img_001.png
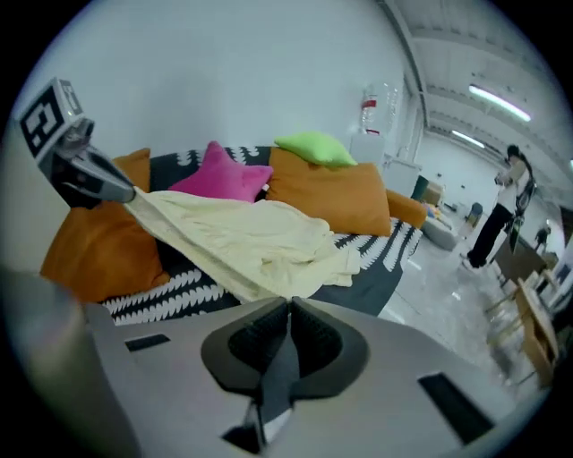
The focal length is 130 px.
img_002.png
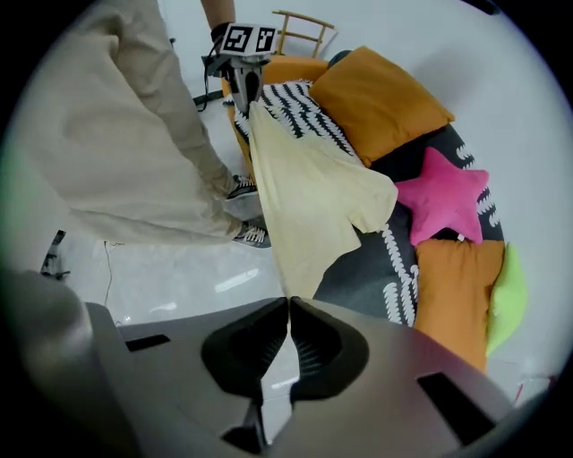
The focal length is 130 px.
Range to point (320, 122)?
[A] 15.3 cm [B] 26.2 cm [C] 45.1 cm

C

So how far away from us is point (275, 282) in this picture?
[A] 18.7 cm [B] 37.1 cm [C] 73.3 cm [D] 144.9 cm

C

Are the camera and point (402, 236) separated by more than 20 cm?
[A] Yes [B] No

A

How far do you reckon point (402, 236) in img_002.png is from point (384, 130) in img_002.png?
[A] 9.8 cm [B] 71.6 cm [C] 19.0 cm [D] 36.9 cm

D

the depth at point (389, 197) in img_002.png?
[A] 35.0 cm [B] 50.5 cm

A

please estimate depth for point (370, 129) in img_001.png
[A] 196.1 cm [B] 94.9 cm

B

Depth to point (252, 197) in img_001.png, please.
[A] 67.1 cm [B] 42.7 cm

B

